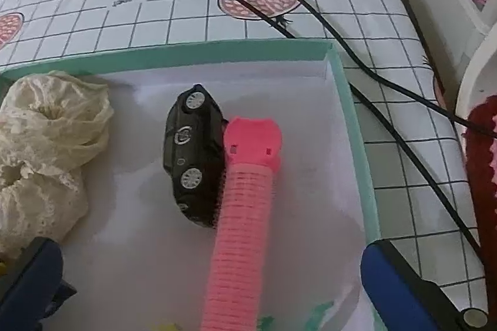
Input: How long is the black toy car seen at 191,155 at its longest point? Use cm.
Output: 6.8
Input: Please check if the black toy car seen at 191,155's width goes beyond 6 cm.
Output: No
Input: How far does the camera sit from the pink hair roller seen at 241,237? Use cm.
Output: 14.2
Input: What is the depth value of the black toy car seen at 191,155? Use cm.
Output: 16.1
